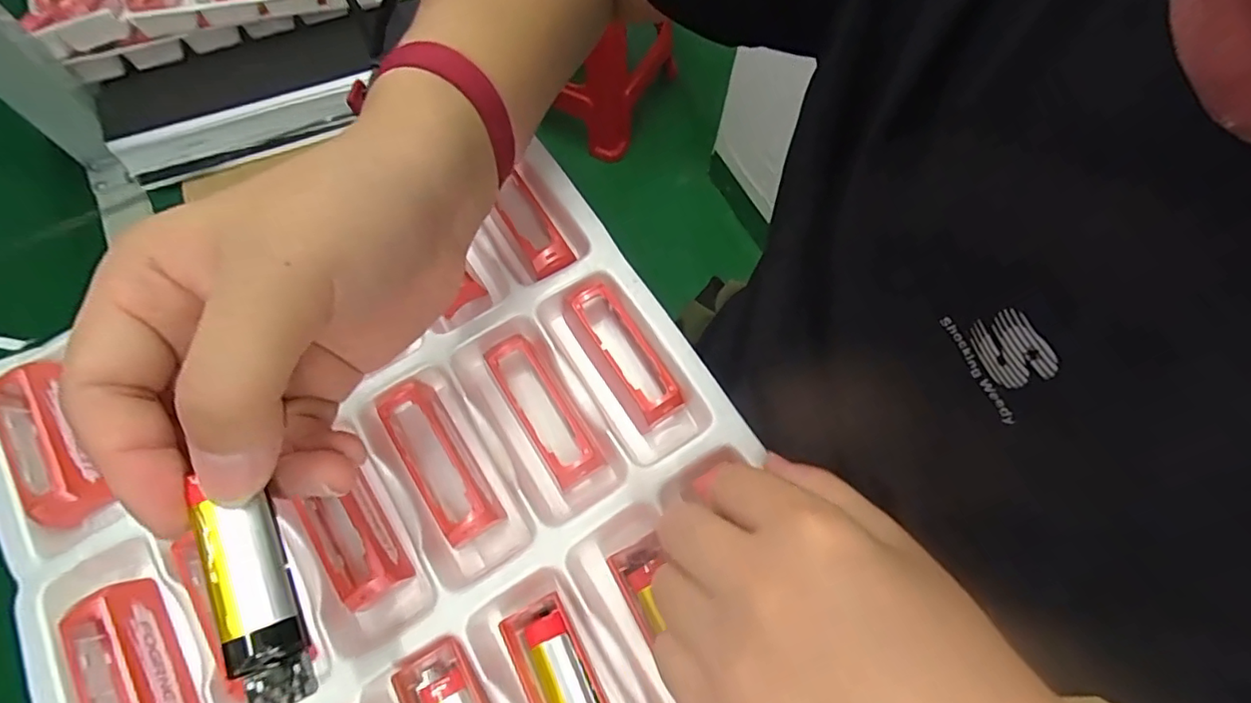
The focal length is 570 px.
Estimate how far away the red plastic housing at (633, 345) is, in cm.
28.8
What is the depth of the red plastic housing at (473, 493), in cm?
26.6
